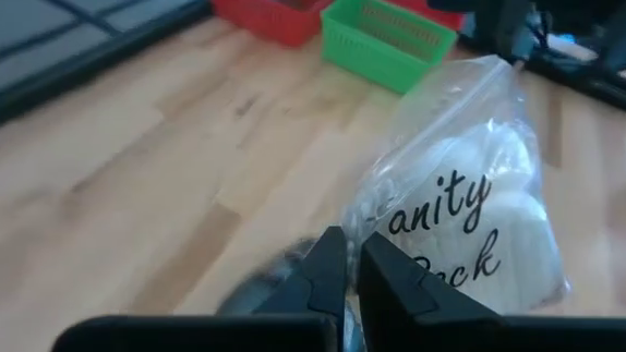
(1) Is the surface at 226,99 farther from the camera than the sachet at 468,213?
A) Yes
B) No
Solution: A
